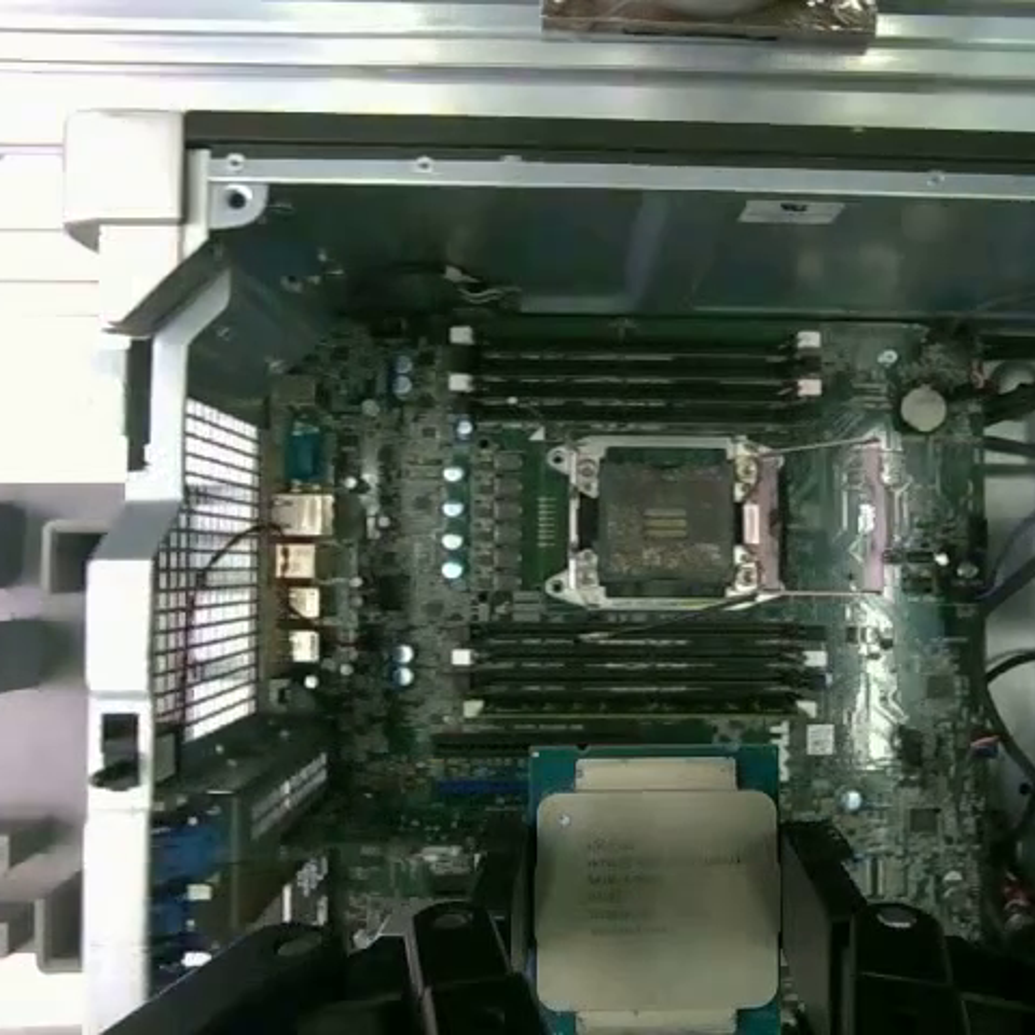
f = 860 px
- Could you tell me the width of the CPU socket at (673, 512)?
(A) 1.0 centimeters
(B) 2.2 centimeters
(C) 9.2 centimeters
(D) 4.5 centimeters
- (C)
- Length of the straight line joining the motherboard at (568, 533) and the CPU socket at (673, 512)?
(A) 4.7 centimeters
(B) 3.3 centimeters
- (A)
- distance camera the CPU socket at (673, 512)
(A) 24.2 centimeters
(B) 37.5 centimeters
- (B)
